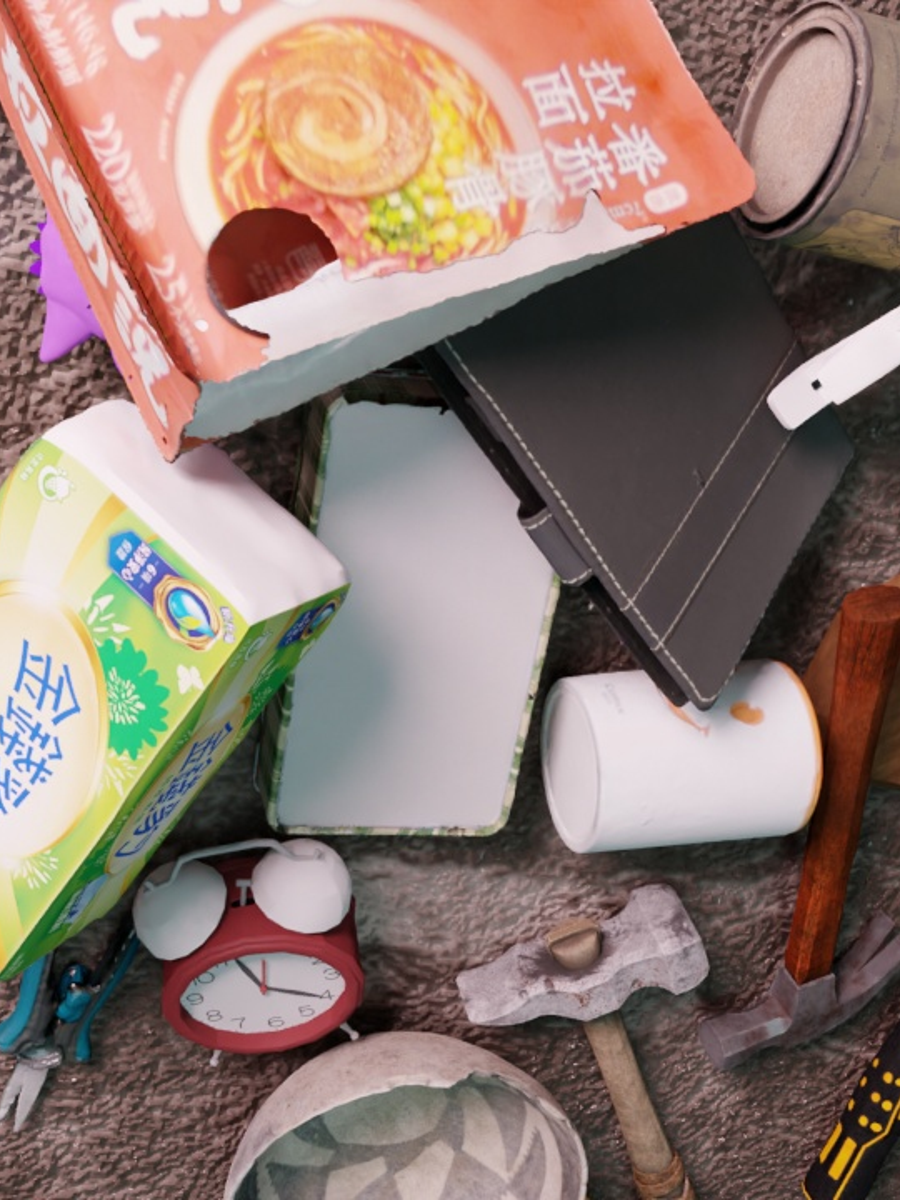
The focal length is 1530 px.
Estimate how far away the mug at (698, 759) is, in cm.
70.1
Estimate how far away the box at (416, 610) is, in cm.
65.0
